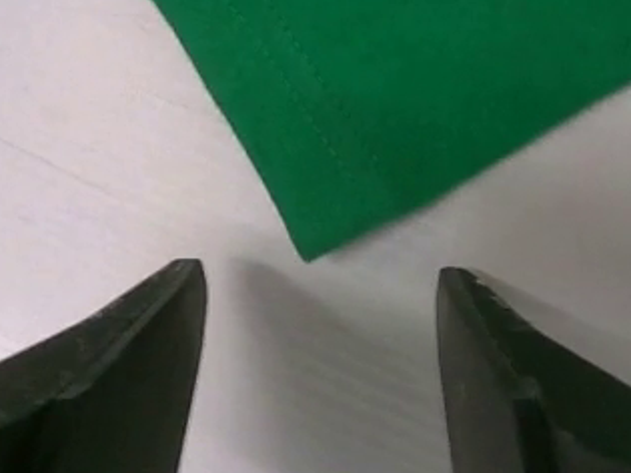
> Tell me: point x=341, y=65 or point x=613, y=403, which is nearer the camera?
point x=613, y=403
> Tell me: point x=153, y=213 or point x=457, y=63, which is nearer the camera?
point x=457, y=63
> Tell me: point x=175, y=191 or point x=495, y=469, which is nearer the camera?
point x=495, y=469
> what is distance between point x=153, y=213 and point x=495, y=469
about 9.7 centimeters
